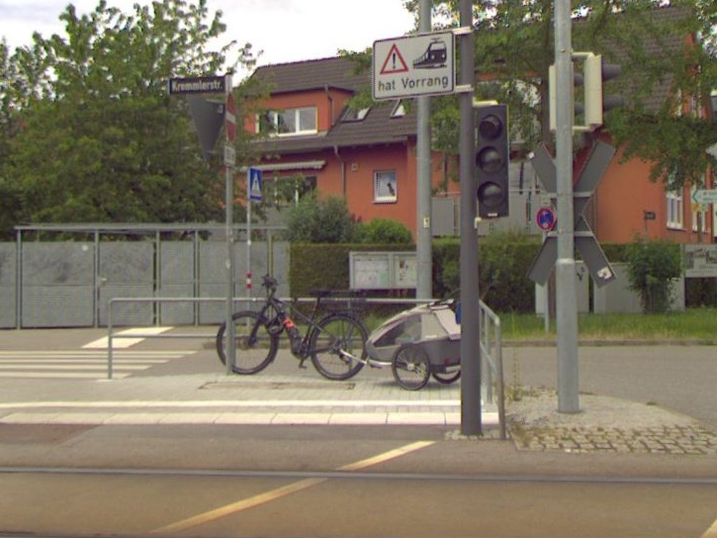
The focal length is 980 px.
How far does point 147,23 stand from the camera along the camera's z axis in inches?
1019

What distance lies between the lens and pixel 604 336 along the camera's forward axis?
17539 mm

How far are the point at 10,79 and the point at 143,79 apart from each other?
378 cm

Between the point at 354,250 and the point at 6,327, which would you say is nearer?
the point at 6,327

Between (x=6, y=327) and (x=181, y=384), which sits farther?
(x=6, y=327)

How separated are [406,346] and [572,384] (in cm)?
173

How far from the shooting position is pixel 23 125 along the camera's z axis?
2673 centimetres

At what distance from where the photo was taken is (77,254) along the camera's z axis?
21280 mm

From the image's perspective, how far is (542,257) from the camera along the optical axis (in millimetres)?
8958

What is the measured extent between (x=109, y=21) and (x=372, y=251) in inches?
408

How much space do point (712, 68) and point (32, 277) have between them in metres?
14.4

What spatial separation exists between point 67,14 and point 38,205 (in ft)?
16.2

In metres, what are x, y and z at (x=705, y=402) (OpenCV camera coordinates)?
(3.35, 1.24, 9.76)

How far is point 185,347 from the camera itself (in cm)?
1747

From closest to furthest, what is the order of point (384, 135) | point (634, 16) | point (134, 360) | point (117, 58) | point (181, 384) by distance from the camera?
point (181, 384) < point (134, 360) < point (634, 16) < point (117, 58) < point (384, 135)

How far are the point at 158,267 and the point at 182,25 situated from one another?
9398 mm

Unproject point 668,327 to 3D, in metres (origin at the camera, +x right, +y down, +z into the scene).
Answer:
(5.51, 0.99, 17.89)

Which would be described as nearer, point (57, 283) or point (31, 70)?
point (57, 283)

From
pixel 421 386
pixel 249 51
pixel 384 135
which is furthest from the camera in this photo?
pixel 384 135

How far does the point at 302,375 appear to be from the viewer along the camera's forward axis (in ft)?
37.1

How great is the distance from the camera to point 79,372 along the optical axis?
13.0 metres

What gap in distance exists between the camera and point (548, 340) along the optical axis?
692 inches

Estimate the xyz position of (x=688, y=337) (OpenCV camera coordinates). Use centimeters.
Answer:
(574, 114, 1749)
